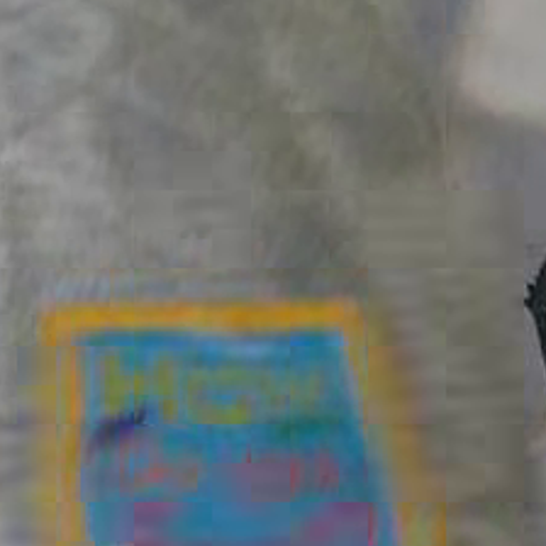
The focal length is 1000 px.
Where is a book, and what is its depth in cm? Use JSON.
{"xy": [242, 488], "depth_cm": 43.0}
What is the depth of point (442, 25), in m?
0.588
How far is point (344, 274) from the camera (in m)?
0.544
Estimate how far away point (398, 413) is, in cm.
46.9
